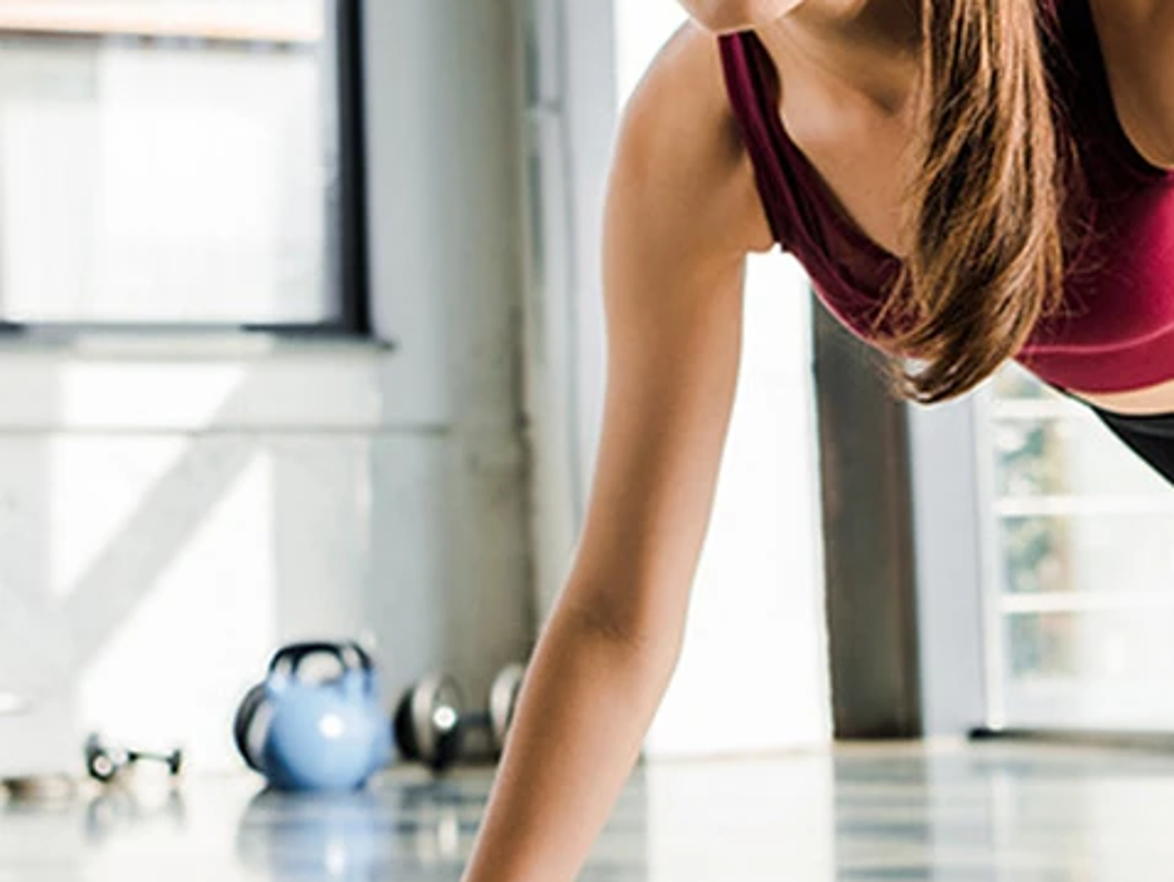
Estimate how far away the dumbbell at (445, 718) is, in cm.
447.7
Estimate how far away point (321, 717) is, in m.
4.078
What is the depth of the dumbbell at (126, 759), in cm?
445.7
